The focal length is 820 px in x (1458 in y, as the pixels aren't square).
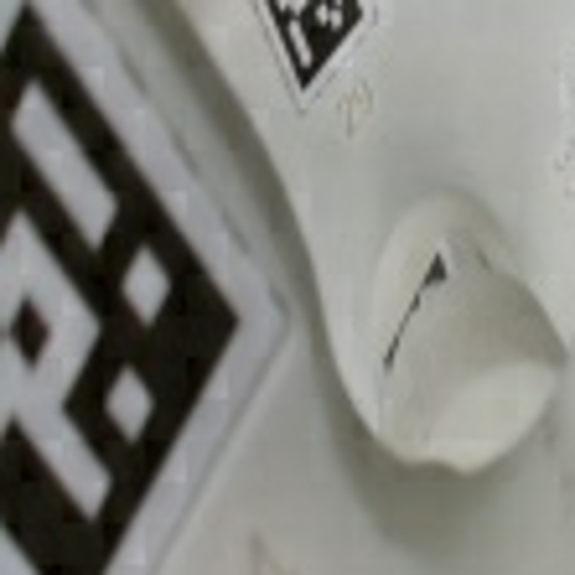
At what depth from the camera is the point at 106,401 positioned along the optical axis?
65 millimetres

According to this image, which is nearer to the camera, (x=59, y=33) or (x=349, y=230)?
(x=59, y=33)

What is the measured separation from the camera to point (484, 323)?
0.153m

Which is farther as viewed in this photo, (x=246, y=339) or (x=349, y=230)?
(x=349, y=230)

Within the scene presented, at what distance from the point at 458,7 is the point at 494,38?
0.036ft

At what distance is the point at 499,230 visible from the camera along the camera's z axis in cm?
22.2

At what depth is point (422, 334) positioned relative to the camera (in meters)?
0.168

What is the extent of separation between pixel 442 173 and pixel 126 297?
16.8 cm

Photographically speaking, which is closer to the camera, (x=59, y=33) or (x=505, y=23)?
(x=59, y=33)

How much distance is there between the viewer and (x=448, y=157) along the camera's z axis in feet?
0.725

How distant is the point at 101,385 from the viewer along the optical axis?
2.57 inches

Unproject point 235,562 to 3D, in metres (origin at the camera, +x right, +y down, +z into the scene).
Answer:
(-0.004, 0.013, 0.068)

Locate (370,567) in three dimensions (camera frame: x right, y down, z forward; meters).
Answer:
(0.007, 0.013, 0.068)

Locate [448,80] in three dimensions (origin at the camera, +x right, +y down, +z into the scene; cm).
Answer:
(4.3, -3.2, 21.8)

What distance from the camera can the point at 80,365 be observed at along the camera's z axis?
0.213ft

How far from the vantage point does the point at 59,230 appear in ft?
0.207

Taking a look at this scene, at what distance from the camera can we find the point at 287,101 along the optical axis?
0.724 ft
